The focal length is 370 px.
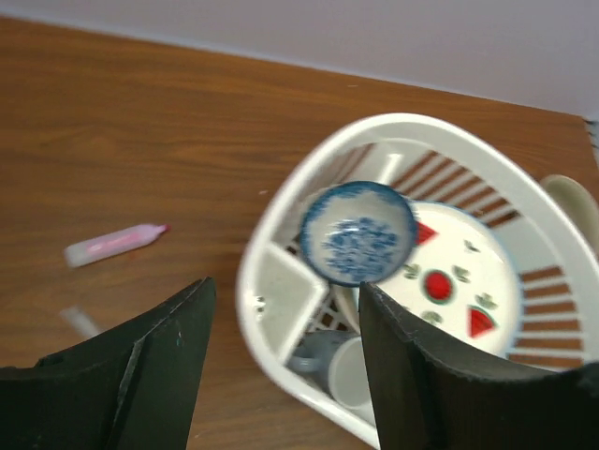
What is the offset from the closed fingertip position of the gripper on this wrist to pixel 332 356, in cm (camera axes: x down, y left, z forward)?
(9.6, -3.4, 19.3)

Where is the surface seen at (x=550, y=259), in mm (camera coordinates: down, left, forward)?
(38, -301, 443)

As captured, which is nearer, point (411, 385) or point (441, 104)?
point (411, 385)

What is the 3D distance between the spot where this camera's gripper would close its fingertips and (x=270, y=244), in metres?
0.198

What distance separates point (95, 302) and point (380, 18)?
48.8 centimetres

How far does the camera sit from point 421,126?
1.258 feet

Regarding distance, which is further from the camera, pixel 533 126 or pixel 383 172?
pixel 533 126

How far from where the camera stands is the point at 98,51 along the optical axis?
45.1cm

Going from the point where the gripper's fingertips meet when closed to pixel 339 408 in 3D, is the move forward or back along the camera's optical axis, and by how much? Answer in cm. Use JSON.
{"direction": "forward", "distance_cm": 12.2}

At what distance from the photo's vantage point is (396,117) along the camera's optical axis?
14.49 inches

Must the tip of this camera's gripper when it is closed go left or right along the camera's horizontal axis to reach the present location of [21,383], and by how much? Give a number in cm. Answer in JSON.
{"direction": "left", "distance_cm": 2.8}

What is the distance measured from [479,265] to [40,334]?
48.4 cm

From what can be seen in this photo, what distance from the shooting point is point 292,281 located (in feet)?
1.149

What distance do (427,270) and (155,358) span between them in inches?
15.37

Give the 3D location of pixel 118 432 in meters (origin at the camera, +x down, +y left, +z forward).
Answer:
(0.039, 0.036, 0.070)

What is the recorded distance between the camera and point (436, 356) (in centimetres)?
7.4

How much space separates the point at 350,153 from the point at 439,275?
0.593 feet

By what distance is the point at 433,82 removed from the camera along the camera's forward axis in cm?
61.7

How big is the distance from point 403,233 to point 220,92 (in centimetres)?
31.1

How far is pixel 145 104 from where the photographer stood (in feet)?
1.483

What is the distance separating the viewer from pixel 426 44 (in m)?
0.533

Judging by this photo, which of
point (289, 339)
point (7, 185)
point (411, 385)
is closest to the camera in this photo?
point (411, 385)

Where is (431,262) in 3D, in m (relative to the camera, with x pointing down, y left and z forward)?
(0.042, -0.152, 0.437)

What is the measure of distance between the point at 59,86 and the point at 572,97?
855 millimetres

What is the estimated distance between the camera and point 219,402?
39.0 centimetres

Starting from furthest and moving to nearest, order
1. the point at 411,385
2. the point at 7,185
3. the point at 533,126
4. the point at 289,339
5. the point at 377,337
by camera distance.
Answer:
the point at 533,126, the point at 7,185, the point at 289,339, the point at 377,337, the point at 411,385
